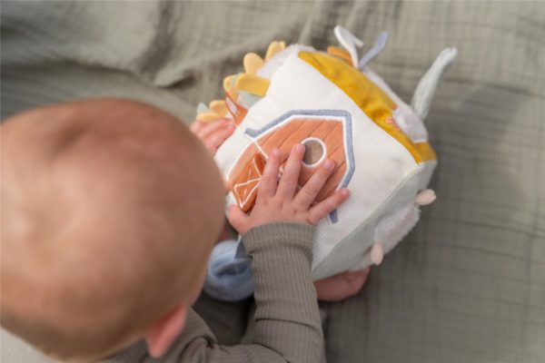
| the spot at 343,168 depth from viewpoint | 0.61 meters |
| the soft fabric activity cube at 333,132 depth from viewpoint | 0.61 meters |
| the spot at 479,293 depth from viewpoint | 0.73 meters |
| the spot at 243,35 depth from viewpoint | 0.81 meters |
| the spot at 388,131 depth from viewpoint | 0.61 meters |
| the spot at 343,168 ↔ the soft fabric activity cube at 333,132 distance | 0.03 meters |
